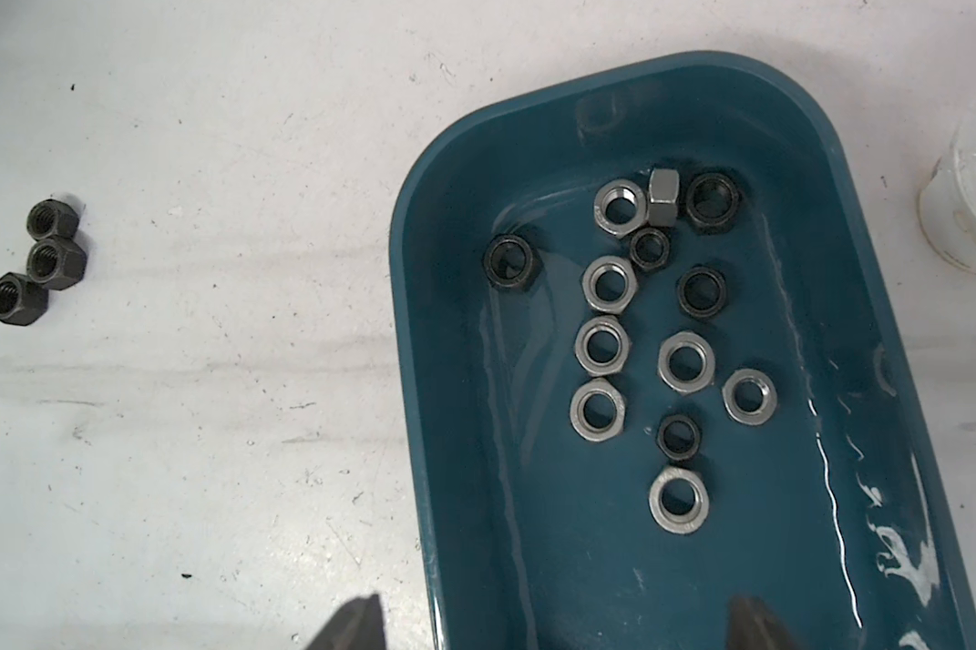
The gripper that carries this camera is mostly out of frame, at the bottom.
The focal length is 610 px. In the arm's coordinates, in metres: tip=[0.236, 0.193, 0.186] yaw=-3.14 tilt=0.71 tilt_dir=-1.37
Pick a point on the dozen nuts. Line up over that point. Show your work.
Dozen nuts: at (686, 361)
Where the gripper would land: (627, 509)
Gap right in the image ≈ 0.026 m
Gap up in the image ≈ 0.057 m
Image right, in the arm's axes = (cos(yaw), sin(yaw)) = (cos(-3.14), sin(-3.14)) = (-1.000, -0.002)
Image up, in the arm's axes = (-sin(yaw), cos(yaw)) = (0.002, -1.000)
Move = gap right × image right + gap up × image up = 0.026 × (-1.000, -0.002) + 0.057 × (0.002, -1.000) = (-0.026, -0.057) m
Target = tip + move = (0.236, 0.193) + (-0.026, -0.057) = (0.210, 0.136) m
Length of the move = √((-0.026)² + (-0.057)²) = 0.063 m
Lined up already (within 0.02 m)? 0.063 ≥ 0.02, so no
